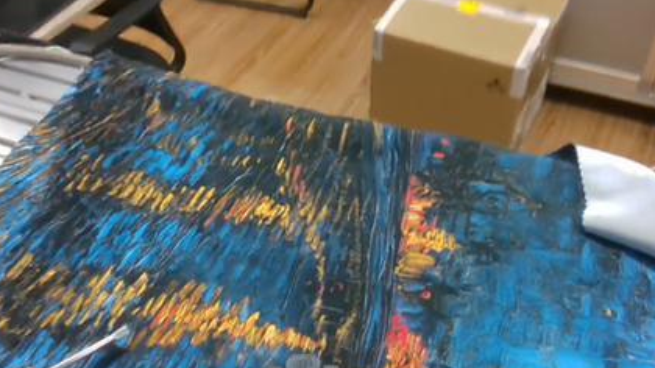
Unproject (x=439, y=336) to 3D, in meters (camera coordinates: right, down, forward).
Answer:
(0.093, 0.127, 0.592)

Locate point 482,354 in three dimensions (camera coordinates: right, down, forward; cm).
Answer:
(12.6, 13.9, 57.7)

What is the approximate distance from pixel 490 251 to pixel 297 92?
178.9 cm

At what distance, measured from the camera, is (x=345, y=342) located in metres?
0.587

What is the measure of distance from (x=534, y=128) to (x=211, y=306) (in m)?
1.739

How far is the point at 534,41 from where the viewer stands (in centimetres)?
180.2

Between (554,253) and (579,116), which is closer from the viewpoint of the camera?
(554,253)

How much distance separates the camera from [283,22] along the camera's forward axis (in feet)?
8.962

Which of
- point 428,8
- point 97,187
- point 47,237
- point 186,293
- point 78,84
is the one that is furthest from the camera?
point 428,8

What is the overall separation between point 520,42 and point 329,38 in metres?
0.996

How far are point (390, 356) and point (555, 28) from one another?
1566 mm

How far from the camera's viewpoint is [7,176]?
745 mm

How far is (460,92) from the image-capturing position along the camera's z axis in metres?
1.849

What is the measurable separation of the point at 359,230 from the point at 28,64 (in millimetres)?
510

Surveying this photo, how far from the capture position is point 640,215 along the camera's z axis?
2.151 ft

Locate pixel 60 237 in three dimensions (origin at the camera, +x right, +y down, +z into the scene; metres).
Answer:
(-0.259, 0.052, 0.679)

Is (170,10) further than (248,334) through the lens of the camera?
Yes

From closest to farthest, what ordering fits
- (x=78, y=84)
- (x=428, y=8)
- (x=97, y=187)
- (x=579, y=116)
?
1. (x=97, y=187)
2. (x=78, y=84)
3. (x=428, y=8)
4. (x=579, y=116)

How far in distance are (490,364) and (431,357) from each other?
4.7 centimetres

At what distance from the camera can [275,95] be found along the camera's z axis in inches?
93.86

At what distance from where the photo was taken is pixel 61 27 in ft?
3.784

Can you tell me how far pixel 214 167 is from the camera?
751 millimetres

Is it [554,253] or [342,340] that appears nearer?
[342,340]
